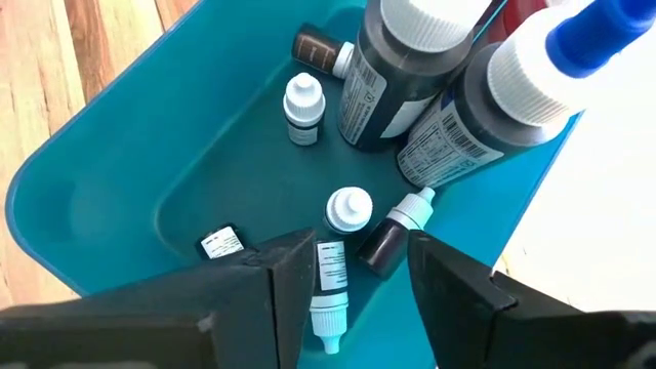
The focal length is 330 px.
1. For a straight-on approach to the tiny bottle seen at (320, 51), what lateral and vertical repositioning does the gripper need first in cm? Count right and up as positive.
-1.8, 6.0
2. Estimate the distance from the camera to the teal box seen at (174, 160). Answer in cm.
15.0
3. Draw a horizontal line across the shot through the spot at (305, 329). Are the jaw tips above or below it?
above
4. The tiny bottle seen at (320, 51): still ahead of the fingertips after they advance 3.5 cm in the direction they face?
yes
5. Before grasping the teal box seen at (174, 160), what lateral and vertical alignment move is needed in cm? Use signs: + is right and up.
-8.3, 1.3
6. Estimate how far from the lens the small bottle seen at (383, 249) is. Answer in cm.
14.6
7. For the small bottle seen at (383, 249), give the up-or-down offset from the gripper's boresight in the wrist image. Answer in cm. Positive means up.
-2.2
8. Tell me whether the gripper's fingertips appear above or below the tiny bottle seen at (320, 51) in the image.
below
